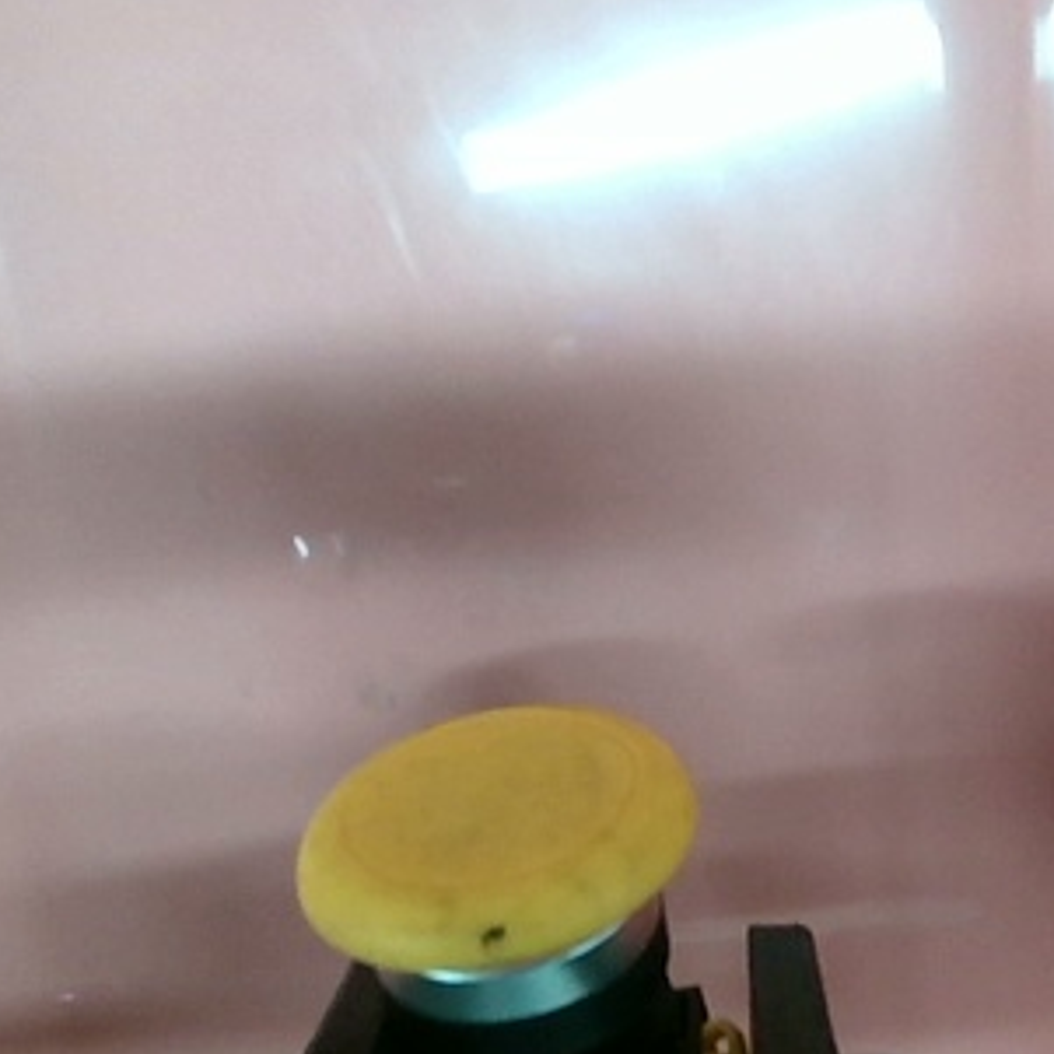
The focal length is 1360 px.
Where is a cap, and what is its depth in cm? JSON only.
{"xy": [498, 831], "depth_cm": 13.6}
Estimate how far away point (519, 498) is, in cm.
19.6
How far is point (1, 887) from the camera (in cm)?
20.7
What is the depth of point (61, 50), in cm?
18.3
